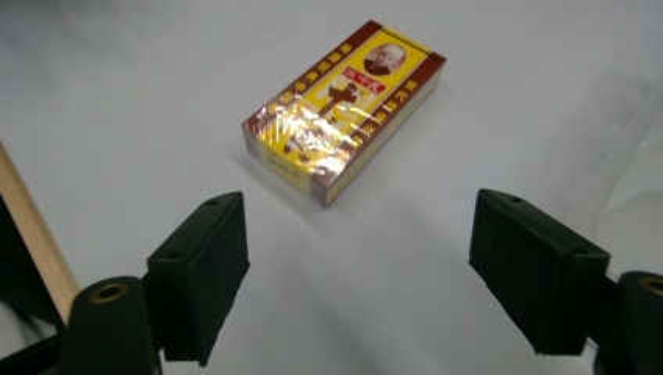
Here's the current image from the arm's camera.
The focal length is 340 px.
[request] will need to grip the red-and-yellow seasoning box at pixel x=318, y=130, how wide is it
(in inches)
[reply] 2.4 inches
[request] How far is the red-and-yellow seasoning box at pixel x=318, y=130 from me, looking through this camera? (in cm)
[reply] 17.5 centimeters
